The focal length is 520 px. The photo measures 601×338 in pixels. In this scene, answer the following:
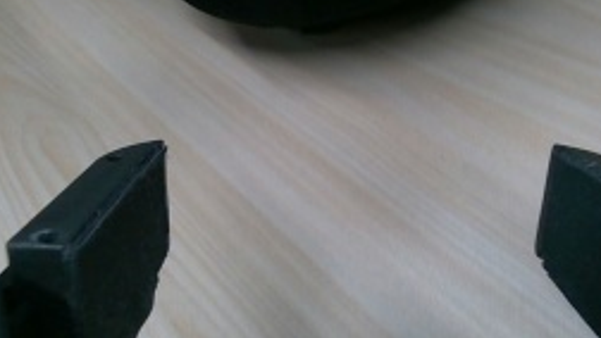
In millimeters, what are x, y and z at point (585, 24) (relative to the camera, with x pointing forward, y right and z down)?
(189, 106, -54)

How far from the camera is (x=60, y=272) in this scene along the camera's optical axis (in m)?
0.062

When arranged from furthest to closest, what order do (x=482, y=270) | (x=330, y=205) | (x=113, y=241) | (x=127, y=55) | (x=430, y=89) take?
(x=127, y=55), (x=430, y=89), (x=330, y=205), (x=482, y=270), (x=113, y=241)

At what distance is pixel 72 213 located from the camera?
69mm

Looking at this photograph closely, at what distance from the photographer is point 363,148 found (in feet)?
0.563

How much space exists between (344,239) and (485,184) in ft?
0.149

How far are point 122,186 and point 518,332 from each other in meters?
0.102

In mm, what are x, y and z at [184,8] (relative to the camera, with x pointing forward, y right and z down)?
(239, -54, -76)

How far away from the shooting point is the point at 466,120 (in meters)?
0.171

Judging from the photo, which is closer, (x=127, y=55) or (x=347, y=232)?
(x=347, y=232)

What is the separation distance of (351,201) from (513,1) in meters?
0.113

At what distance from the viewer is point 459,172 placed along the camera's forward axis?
0.160 m

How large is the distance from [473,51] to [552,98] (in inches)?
1.36

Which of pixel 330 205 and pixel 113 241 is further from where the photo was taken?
pixel 330 205

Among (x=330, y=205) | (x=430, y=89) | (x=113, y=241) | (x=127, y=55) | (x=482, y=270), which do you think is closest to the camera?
(x=113, y=241)

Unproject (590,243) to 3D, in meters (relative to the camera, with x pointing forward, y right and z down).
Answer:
(0.081, 0.045, 0.012)

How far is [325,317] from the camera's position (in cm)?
14.0

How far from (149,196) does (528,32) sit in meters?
0.164

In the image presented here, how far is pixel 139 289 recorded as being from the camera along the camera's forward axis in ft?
0.270

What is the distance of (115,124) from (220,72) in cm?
4.5

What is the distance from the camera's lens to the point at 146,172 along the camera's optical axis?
0.083m

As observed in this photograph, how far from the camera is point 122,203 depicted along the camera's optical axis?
0.246 feet

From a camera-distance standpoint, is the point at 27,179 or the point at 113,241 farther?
the point at 27,179
